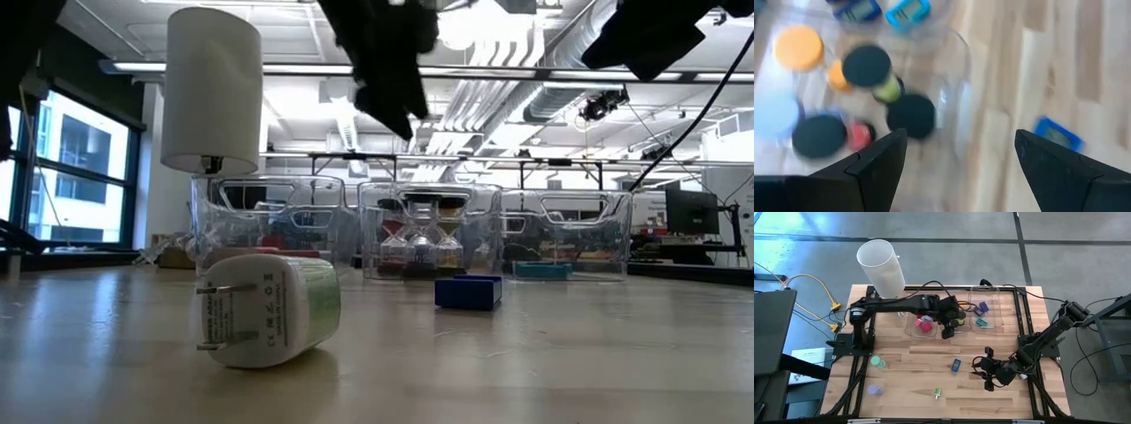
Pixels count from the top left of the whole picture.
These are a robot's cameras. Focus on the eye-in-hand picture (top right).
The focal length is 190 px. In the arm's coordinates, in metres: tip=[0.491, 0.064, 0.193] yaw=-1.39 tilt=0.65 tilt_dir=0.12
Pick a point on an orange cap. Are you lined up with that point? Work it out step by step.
Orange cap: pixel (798, 44)
Where the gripper would land if lowered vertically: (946, 156)
Error right in the image: about -0.146 m
Error up in the image: about 0.096 m
Image right, in the arm's axes = (cos(yaw), sin(yaw)) = (cos(-1.39), sin(-1.39)) = (0.180, -0.984)
Image up, in the arm's axes = (-sin(yaw), cos(yaw)) = (0.984, 0.180)
Move = error right * image right + error up * image up = -0.146 * (0.180, -0.984) + 0.096 * (0.984, 0.180) = (0.068, 0.161) m
New position = tip + move = (0.491, 0.064) + (0.068, 0.161) = (0.559, 0.225) m
Length of the move = sqrt(0.068^2 + 0.161^2) = 0.175 m
Lined up (within 0.02 m)? 0.175 >= 0.02, so no
